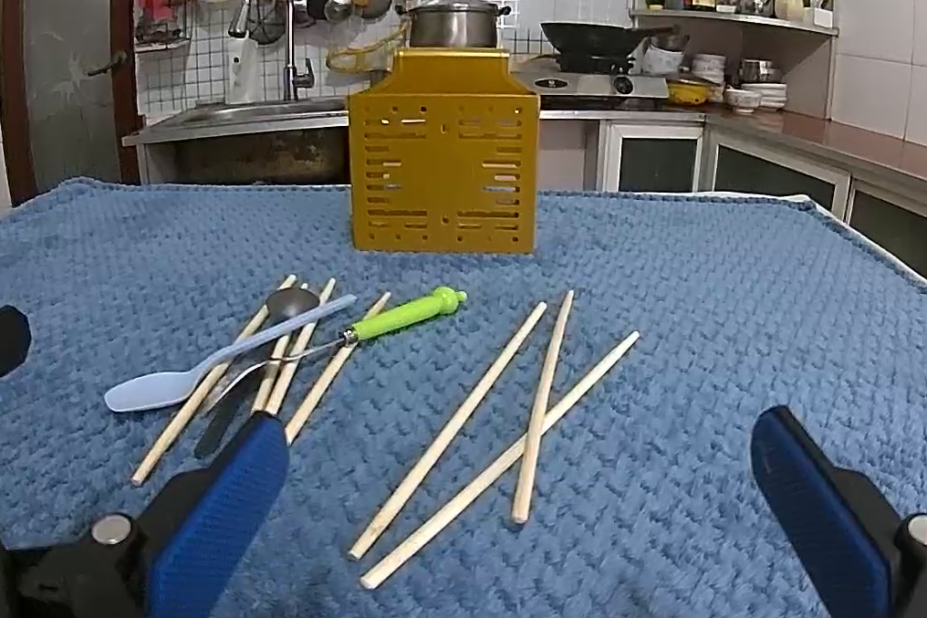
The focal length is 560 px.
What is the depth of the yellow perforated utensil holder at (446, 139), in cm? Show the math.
True size ≈ 14.8 cm
Edges: (350, 150), (536, 150)
Size in the image = 536 − 350 = 186 px
Depth = focal length × true size ÷ size in the image = 560 × 14.8 ÷ 186 = 44.6 cm
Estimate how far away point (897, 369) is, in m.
0.290
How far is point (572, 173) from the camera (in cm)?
150.5
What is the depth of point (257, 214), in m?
0.538
